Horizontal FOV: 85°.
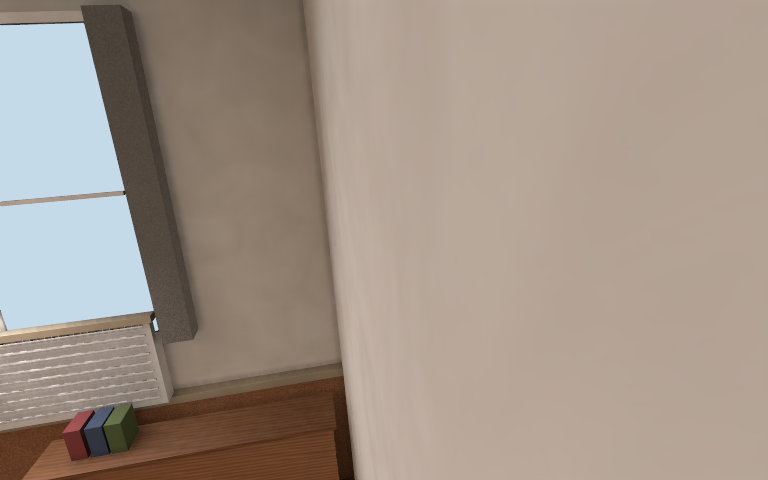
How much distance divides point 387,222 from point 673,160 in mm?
362

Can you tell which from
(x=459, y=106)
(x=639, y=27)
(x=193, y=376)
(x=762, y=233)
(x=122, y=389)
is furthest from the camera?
(x=193, y=376)

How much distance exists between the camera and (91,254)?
2143mm

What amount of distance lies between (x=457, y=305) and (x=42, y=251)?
2.55m

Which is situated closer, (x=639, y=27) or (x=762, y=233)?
(x=762, y=233)

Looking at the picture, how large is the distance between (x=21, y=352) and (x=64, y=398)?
332 mm

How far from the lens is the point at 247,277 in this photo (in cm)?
240.5

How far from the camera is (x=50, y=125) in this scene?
1959 millimetres

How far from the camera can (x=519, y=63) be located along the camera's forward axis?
148mm

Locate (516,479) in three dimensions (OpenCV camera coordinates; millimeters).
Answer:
(61, 110, 193)

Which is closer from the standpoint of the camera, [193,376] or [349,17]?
[349,17]

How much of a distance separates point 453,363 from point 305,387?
252.4 cm

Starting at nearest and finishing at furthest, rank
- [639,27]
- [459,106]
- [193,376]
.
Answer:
[639,27] < [459,106] < [193,376]

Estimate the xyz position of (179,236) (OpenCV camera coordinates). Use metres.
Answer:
(-1.111, -0.019, 2.275)

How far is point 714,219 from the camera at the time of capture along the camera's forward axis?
0.08 metres

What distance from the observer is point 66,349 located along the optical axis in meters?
2.20

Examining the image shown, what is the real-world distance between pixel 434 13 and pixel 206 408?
2.77 metres

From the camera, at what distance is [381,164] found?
0.44 metres

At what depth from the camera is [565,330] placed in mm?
139

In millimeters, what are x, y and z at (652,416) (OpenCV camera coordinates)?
(68, 44, 105)

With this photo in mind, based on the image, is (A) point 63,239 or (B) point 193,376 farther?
(B) point 193,376

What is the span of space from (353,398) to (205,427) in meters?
1.16

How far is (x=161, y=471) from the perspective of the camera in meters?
2.19
